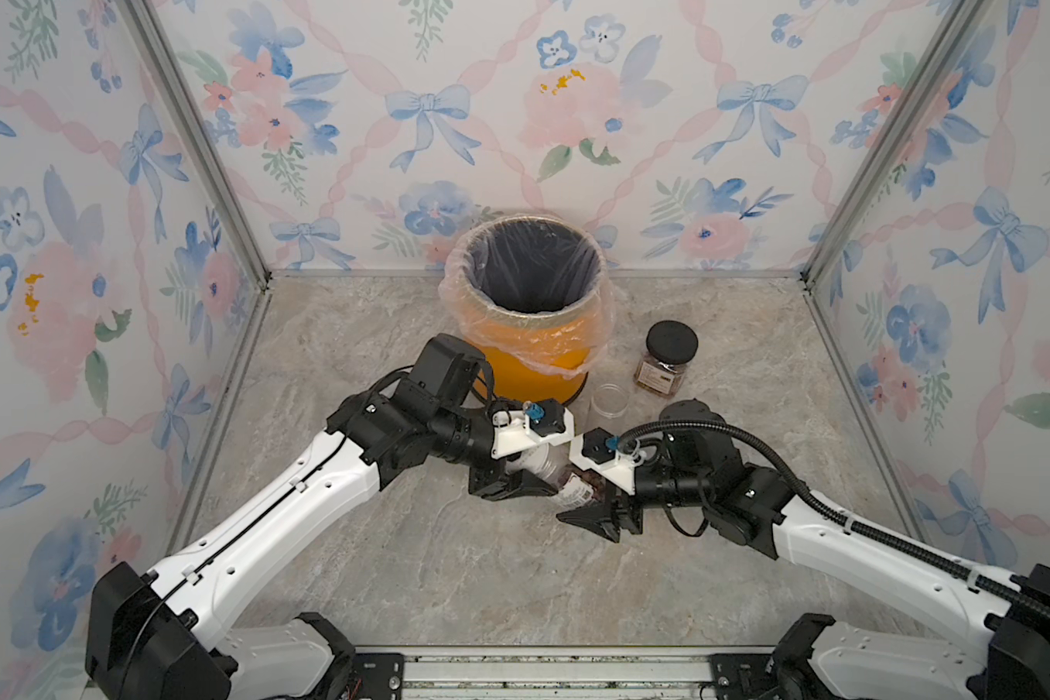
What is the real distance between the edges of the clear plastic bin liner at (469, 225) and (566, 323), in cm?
23.7
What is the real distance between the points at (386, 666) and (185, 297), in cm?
67.9
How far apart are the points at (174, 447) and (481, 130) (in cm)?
74.5
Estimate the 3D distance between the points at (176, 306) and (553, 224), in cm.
64.6
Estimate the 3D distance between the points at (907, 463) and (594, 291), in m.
0.645
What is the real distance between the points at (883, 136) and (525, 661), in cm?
102.8
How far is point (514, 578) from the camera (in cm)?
84.9
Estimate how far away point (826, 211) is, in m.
1.150
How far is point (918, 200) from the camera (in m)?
0.968
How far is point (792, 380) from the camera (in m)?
1.072
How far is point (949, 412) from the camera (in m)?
0.904
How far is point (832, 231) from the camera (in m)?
1.165
